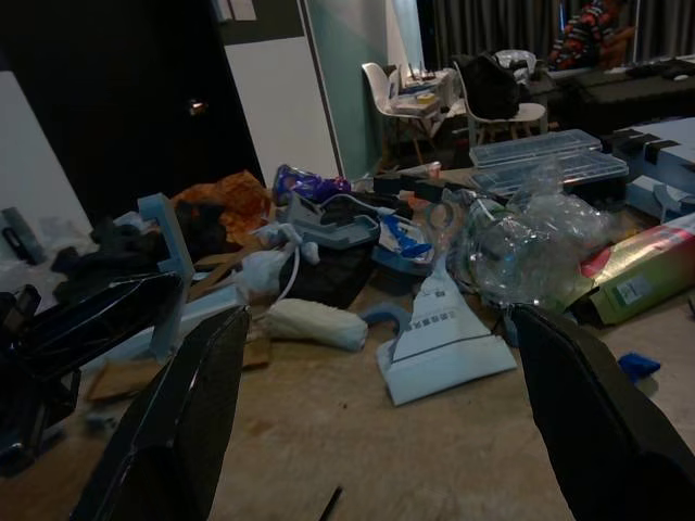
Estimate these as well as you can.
**Question:** Camera distance of point (458, 335), in inches? No need to be exact. Tell me briefly.
**Answer:** Roughly 11 inches from the viewpoint.

**Question:** Figure out whether point (397, 457) or point (42, 371) is nearer the camera. Tell me briefly.
**Answer:** It's point (42, 371).

**Question:** Estimate depth: point (66, 342). I need it in inches. No need to be exact. Tell me briefly.
**Answer:** About 8 inches from the camera.

**Question:** I need the depth offset of point (544, 190) relative to point (383, 401), please. I need it in inches. No need to be exact. Tell me briefly.
**Answer:** by 2 inches

**Question:** Please tell me the depth of point (673, 155) as seen from the camera. I need it in inches. No need to be exact. Tell me briefly.
**Answer:** About 16 inches from the camera.

**Question:** Next, the distance between point (544, 190) and point (383, 401). I need it in inches. No need to be exact. Tell me briefly.
**Answer:** 8 inches

